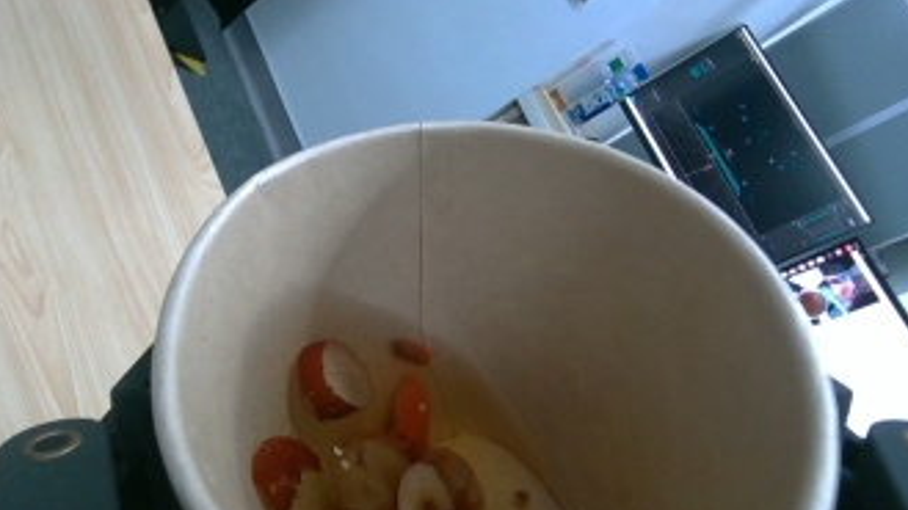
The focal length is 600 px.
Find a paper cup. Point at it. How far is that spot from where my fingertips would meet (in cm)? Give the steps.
Where the fingertips would meet: pixel (445, 327), depth ~ 11.2 cm
Paper cup: pixel (492, 241), depth ~ 11.5 cm
Forward = object depth - fingertip depth = 11.5 - 11.2 = 0.3 cm
Right of the fingertips ~ 0.9 cm
Down from the fingertips ~ -1.6 cm
Straight-line distance = sqrt(forward**2 + right**2 + down**2) = sqrt(0.3**2 + 0.9**2 + (-1.6)**2) = 1.9 cm
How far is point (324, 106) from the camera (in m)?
1.692
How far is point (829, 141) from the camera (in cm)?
172.2
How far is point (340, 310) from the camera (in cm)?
11.7
